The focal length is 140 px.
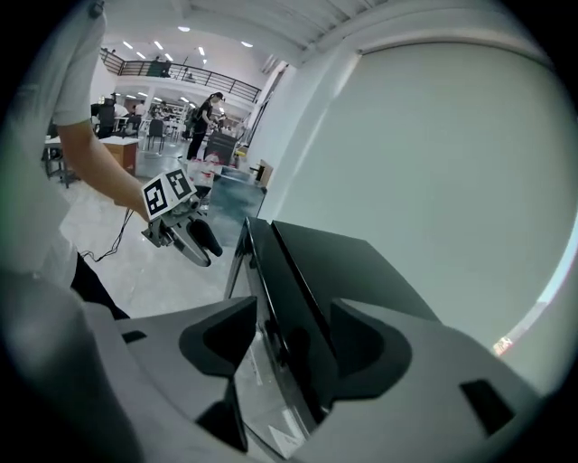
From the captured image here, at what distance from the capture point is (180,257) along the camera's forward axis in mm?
1122

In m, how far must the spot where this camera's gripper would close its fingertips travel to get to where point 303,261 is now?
0.075

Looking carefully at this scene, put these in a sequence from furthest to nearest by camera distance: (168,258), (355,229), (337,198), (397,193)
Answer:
(168,258) > (337,198) > (355,229) > (397,193)

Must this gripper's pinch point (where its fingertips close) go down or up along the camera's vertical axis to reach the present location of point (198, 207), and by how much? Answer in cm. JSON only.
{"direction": "up", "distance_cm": 10.5}

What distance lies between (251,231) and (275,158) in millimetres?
1395

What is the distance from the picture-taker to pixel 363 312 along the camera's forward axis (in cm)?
6.5

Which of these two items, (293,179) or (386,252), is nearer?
(386,252)

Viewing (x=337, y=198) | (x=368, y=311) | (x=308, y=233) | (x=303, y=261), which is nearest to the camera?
(x=368, y=311)

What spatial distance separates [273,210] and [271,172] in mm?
415

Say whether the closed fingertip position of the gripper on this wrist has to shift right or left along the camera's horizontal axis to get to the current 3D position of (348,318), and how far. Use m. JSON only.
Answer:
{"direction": "right", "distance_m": 0.040}

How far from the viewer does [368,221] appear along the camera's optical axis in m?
0.680

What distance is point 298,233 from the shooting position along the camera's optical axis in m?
0.238

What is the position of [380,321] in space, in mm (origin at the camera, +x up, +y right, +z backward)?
(-44, 44, -53)

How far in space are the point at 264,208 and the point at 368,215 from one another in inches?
42.39

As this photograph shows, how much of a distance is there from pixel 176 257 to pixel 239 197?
0.881 m

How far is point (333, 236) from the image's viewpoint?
31.4 centimetres

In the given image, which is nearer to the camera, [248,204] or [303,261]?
[303,261]

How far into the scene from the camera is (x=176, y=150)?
265.5 cm

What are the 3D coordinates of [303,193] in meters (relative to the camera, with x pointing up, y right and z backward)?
(0.352, 0.108, -1.209)

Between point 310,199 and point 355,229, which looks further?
point 310,199

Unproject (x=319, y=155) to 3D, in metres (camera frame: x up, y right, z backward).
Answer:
(0.667, 0.237, -1.083)

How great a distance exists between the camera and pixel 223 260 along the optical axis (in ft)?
4.441

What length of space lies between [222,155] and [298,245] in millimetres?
2708

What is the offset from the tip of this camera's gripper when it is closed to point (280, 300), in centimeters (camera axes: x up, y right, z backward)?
(-0.5, -0.3, -0.1)

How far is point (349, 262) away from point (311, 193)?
3.191ft

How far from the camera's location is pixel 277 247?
155 mm

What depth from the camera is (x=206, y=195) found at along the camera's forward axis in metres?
1.230
